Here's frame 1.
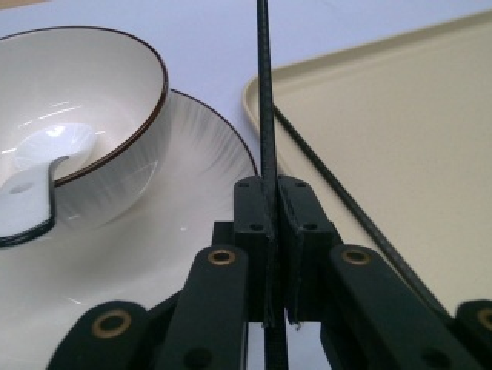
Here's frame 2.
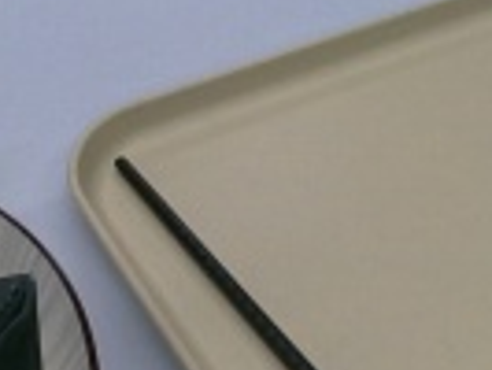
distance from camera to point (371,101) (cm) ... 29
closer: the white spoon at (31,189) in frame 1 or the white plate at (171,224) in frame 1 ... white spoon
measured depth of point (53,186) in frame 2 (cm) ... 25
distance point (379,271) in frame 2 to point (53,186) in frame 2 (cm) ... 10
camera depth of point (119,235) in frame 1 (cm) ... 17
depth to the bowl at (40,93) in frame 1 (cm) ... 18
